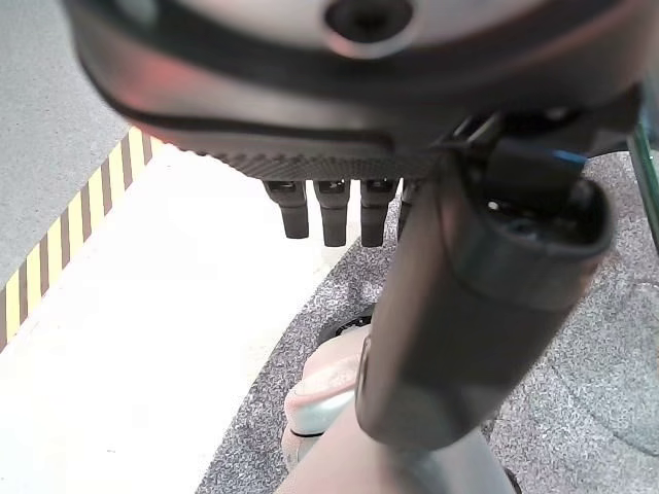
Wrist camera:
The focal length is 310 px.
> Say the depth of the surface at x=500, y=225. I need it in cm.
6.5 cm
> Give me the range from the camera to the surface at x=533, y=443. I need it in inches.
19.1 in
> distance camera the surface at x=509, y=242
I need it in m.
0.064 m
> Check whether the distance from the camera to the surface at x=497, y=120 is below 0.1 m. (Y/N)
Y
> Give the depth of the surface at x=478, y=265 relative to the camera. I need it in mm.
68 mm
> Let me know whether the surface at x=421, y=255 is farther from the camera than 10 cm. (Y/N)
N
